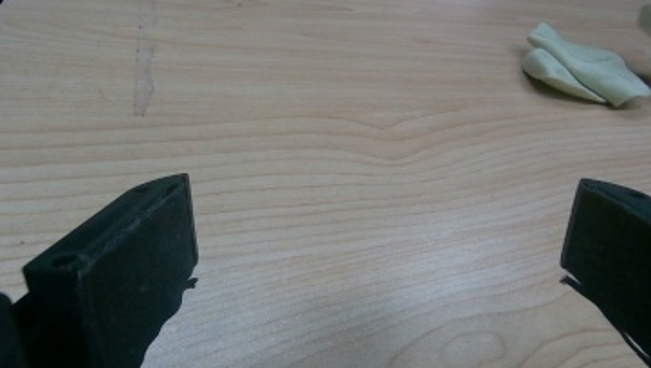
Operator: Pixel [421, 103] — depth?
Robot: The depth is 9.3 inches.
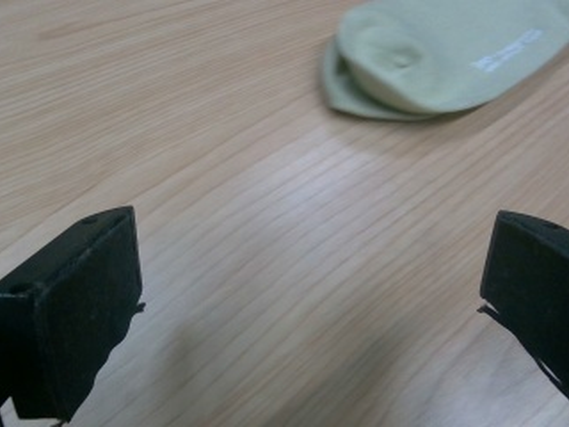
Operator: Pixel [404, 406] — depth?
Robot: The depth is 4.3 inches.
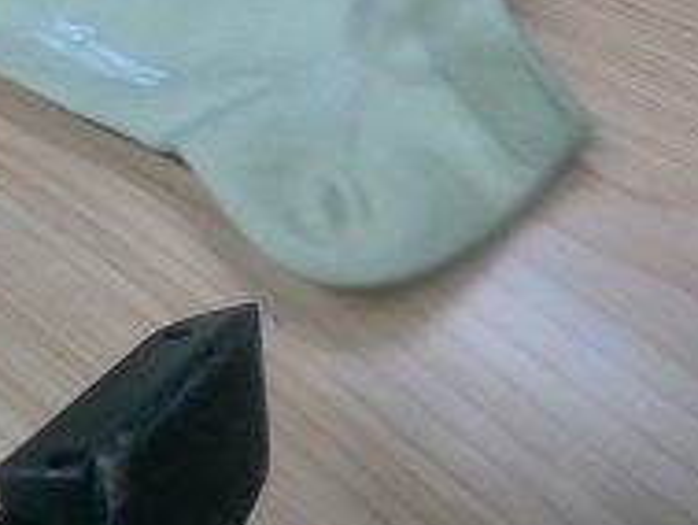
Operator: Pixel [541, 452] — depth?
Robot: The depth is 5.3 inches.
